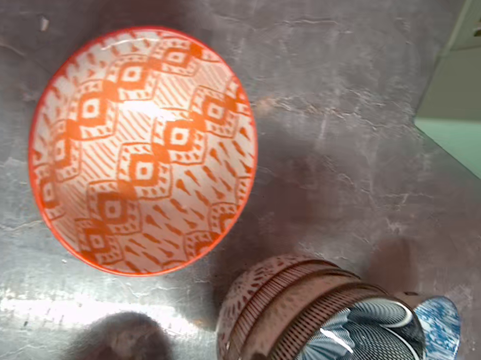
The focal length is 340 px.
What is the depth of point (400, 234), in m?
0.351
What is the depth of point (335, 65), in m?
0.273
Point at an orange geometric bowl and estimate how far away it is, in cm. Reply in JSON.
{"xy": [143, 138], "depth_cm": 21.3}
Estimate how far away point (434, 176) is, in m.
0.354
